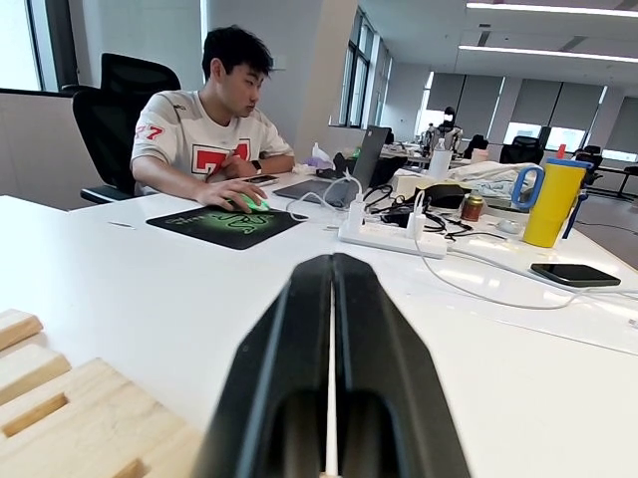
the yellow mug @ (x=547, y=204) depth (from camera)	27 inches
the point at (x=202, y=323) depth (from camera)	13 inches
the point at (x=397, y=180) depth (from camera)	48 inches
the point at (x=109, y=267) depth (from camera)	17 inches
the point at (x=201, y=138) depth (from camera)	42 inches
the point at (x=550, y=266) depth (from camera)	23 inches
